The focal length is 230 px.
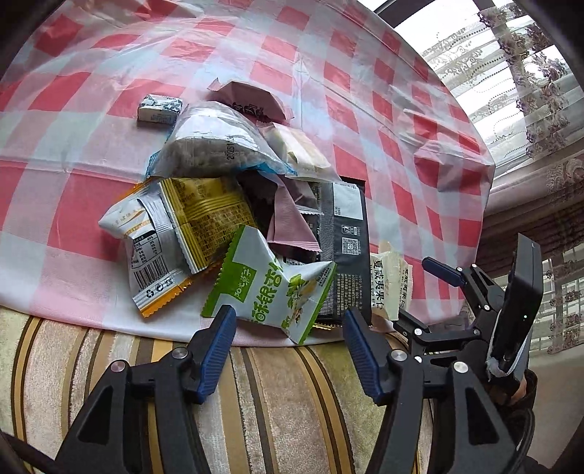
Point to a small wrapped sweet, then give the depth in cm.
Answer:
(158,109), 12.1 cm

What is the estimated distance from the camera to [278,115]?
177 millimetres

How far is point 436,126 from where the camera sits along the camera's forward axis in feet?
1.142

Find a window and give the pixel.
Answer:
[518, 73]

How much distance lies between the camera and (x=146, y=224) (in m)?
0.094

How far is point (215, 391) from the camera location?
87mm

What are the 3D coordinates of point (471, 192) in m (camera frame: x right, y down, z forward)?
(0.382, -0.124, 0.340)

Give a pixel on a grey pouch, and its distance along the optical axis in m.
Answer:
(215,142), 0.107 m

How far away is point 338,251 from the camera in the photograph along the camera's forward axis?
0.161m

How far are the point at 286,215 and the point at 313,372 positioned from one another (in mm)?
99

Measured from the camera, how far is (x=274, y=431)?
8.2cm

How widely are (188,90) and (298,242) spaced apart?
0.172 meters

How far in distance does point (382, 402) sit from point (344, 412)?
58 mm

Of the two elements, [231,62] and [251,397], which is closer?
[251,397]

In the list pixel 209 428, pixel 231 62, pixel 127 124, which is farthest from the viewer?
pixel 231 62

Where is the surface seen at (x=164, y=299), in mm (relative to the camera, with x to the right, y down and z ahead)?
(-64, 25, 102)

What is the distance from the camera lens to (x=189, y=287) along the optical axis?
122mm

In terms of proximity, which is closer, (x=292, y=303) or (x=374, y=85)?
(x=292, y=303)

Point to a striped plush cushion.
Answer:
(109,357)

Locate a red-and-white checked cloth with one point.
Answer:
(91, 175)

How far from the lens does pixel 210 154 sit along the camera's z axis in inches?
4.25

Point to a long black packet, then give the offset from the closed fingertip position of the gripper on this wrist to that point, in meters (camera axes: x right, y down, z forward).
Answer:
(347,248), offset (0.044, -0.038, 0.032)

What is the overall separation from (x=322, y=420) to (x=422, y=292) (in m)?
0.233
